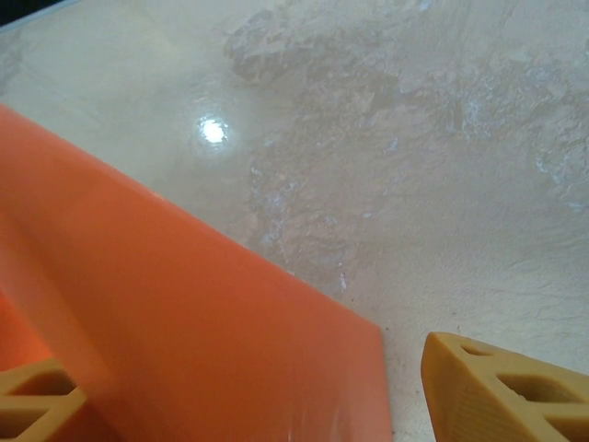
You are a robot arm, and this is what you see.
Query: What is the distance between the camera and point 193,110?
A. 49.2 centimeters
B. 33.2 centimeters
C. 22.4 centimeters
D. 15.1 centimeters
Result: B
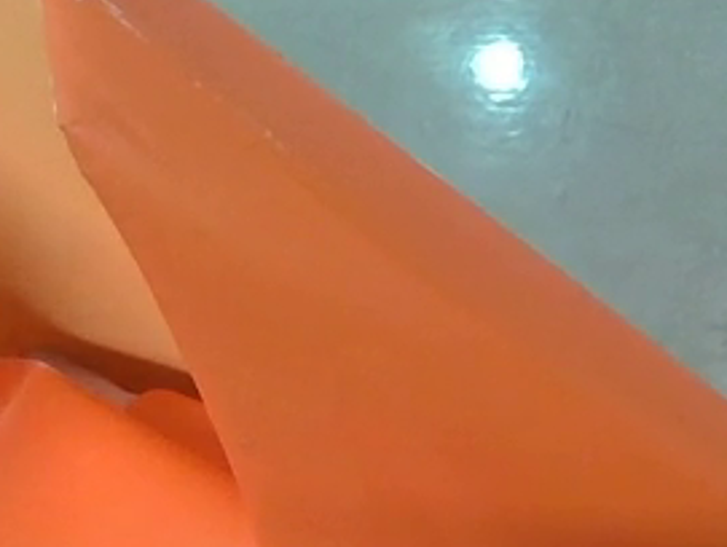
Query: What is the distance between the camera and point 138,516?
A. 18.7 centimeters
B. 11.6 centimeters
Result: B
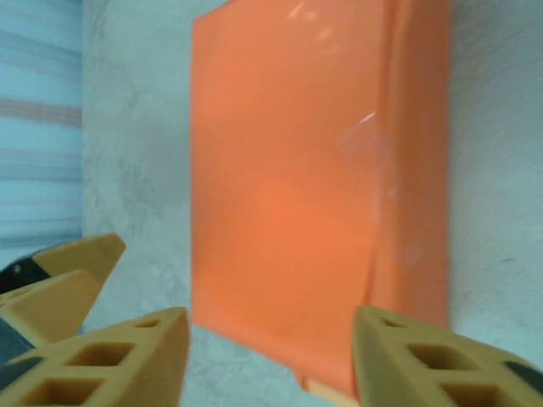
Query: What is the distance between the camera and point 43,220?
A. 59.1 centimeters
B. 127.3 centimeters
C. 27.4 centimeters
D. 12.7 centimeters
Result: A
